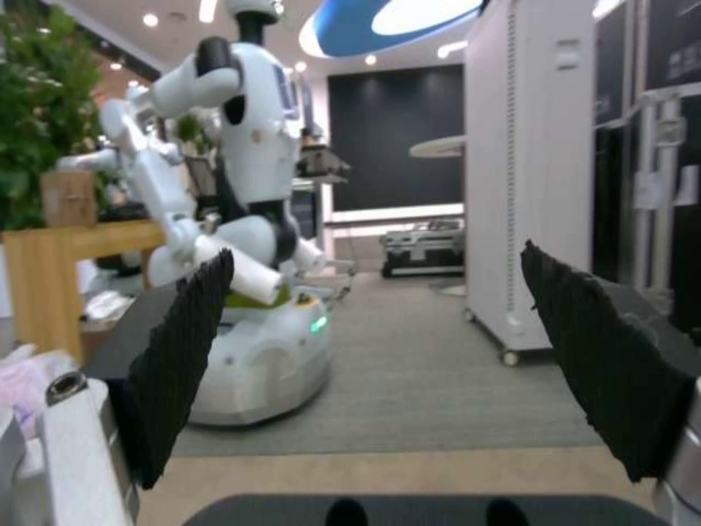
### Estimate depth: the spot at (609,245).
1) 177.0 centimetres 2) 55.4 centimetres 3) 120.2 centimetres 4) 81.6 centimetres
1

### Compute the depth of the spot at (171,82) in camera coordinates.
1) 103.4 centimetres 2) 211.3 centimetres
1

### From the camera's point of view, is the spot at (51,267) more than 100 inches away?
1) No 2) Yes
1

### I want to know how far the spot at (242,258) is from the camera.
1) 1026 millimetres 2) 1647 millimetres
1

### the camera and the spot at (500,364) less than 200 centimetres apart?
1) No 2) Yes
2

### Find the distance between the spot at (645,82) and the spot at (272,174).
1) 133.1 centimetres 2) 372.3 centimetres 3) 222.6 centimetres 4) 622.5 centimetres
3

